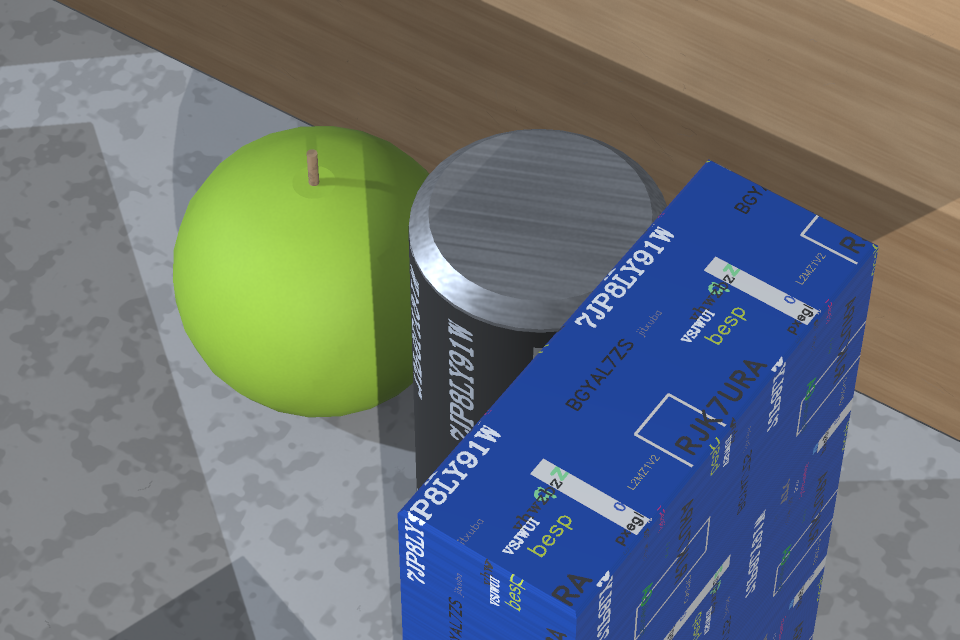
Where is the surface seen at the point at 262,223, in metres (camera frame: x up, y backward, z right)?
(0.022, -0.667, -0.051)

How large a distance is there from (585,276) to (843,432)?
0.059m

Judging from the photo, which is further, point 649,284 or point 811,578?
point 811,578

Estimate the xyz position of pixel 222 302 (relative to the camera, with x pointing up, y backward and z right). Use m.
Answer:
(0.004, -0.671, -0.060)

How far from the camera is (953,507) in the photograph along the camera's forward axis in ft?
2.277

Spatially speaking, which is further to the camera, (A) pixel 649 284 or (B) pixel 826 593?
(B) pixel 826 593

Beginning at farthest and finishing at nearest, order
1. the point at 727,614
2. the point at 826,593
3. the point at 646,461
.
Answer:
the point at 826,593 > the point at 727,614 > the point at 646,461

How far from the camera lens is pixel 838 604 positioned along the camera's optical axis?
67.7cm

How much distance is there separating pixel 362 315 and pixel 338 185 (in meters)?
0.031

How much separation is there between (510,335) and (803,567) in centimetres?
7.6

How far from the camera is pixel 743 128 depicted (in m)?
1.246

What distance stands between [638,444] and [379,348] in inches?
7.75

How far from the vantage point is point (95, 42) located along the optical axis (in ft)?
2.595

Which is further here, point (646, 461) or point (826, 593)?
point (826, 593)

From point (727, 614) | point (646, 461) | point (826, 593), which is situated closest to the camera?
point (646, 461)

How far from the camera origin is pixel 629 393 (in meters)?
0.489

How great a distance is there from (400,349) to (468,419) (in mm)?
85

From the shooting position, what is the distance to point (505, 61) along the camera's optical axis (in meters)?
1.308

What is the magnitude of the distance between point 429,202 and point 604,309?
0.286 feet

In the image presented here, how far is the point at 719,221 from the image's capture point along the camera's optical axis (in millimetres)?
512

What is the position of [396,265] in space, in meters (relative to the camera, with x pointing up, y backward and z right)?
(0.013, -0.669, -0.019)

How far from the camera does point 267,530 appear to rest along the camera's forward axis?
0.690 meters

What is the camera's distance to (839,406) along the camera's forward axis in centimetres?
53.9
